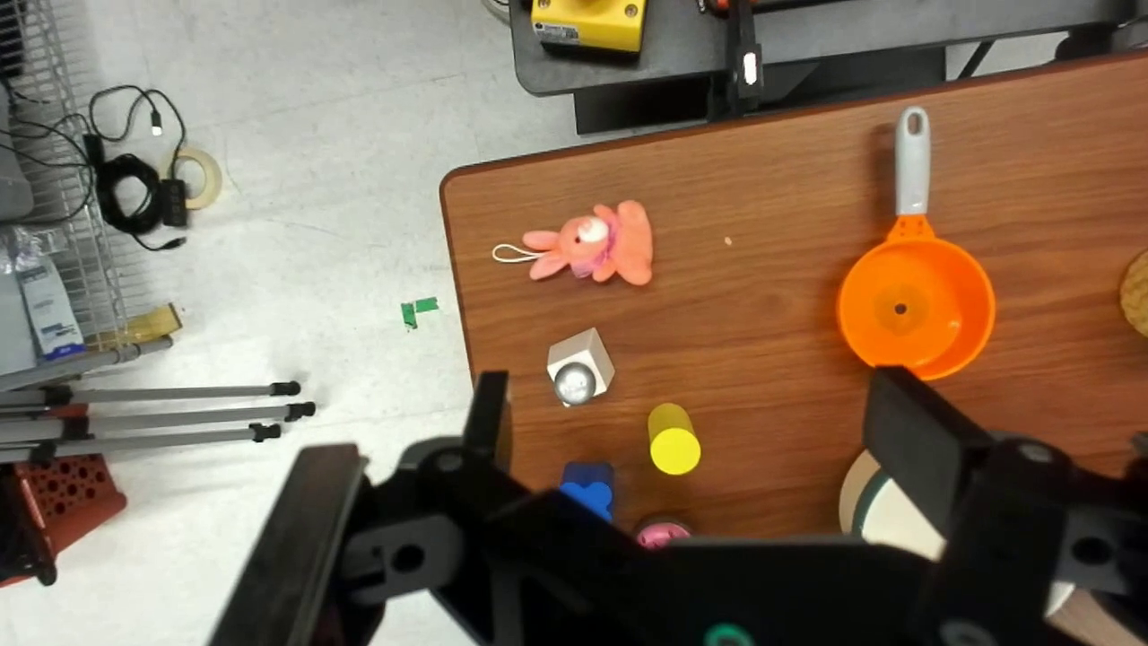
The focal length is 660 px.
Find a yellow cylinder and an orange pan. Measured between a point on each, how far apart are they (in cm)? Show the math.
Yellow cylinder: pixel (675, 449), depth ≈ 40.3 cm
Orange pan: pixel (915, 299), depth ≈ 43.1 cm
Gap in the image plane ≈ 18.7 cm
Depth gap = 43.1 - 40.3 = 2.8 cm
Distance = sqrt(gap in the image plane^2 + depth gap^2) = sqrt(18.7^2 + 2.8^2) = 18.9 cm
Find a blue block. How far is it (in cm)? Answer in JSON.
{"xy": [587, 476], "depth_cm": 45.0}
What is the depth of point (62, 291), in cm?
120.1
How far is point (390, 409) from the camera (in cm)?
130.0
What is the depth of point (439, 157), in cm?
121.6
